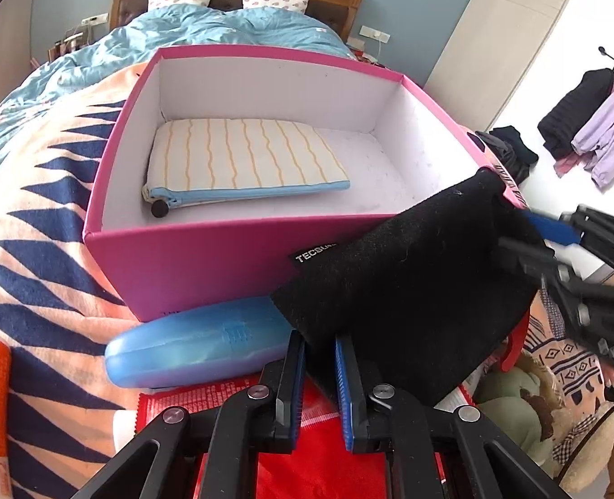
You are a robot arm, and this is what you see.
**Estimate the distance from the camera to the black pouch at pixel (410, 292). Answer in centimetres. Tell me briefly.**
Maybe 12.3 centimeters.

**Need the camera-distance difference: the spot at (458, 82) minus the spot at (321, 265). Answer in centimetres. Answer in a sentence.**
Depth difference is 152.4 centimeters.

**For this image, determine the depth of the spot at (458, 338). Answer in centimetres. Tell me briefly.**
Roughly 12.3 centimeters from the viewpoint.

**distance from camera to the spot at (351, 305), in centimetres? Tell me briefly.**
Estimated at 11.3 centimeters.

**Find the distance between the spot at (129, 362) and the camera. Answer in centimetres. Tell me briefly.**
Looks like 10.9 centimeters.

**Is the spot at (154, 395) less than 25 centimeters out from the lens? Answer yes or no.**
yes

